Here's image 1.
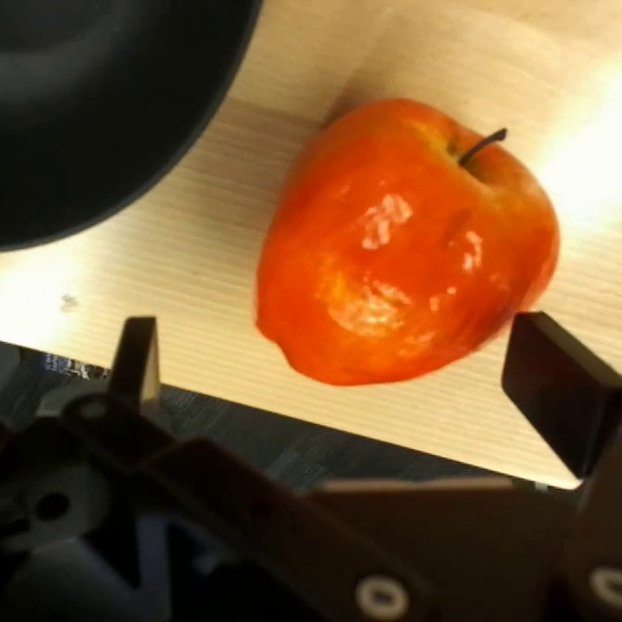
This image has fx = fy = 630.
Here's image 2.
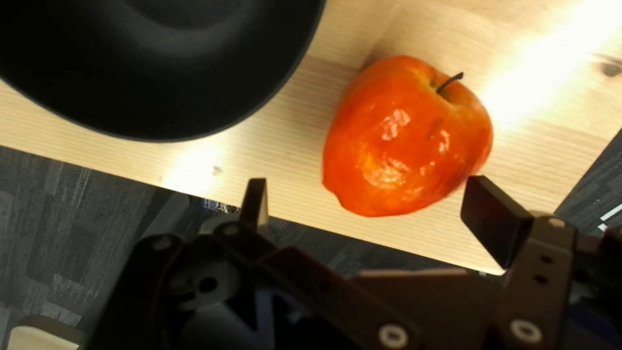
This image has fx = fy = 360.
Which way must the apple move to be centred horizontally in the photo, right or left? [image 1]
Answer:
Left.
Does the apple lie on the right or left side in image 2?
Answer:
Right.
